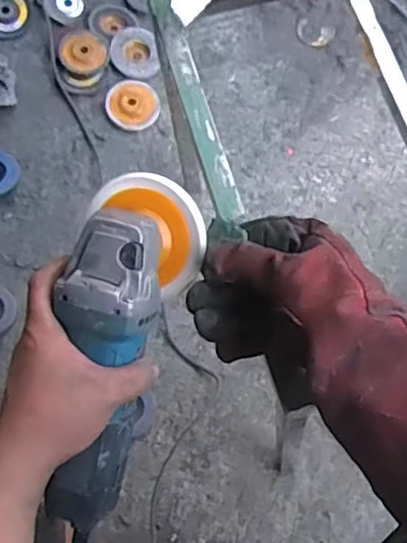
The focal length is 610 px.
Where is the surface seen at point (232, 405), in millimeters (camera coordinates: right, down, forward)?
(47, 218, 977)

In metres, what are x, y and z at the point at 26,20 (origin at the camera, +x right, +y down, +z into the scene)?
(-0.326, -0.464, 1.242)

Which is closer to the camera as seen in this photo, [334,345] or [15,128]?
[334,345]

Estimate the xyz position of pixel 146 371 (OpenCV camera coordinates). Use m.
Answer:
(-0.040, 0.072, 0.435)

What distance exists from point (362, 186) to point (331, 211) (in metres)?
0.075

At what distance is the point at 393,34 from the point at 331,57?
0.136m

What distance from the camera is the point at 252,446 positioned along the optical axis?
946 millimetres

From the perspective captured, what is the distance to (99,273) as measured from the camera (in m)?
0.433

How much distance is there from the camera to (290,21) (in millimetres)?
1232

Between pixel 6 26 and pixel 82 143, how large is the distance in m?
0.280

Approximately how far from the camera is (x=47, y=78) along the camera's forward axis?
1.185 m

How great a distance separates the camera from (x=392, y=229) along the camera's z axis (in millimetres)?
1079

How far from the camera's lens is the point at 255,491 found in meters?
0.923

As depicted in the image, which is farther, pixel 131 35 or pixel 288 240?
pixel 131 35

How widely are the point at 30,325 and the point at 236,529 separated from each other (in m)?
0.619

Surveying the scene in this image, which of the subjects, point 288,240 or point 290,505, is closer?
point 288,240

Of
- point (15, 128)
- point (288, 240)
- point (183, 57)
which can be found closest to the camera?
point (288, 240)

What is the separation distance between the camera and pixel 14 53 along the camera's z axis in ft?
3.960

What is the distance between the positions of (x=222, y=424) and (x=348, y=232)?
0.408 m

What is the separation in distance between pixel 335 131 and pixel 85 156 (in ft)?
1.500

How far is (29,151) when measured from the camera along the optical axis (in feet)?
3.781

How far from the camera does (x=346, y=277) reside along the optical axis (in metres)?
0.407

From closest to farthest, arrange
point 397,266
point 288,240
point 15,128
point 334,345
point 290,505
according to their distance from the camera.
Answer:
point 334,345 < point 288,240 < point 290,505 < point 397,266 < point 15,128
